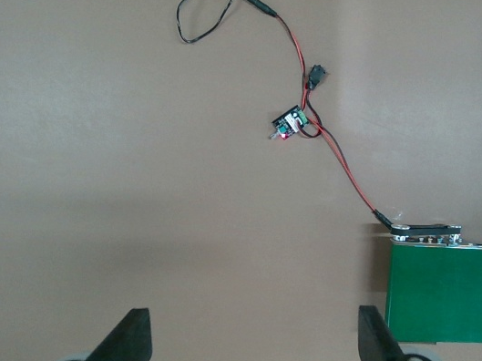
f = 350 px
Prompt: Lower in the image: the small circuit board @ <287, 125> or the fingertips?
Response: The fingertips.

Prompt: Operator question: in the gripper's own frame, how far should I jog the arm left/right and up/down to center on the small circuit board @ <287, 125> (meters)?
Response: Right: 0.023 m, up: 0.116 m.

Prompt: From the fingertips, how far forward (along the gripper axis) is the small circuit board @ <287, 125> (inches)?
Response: Around 16.1 in.

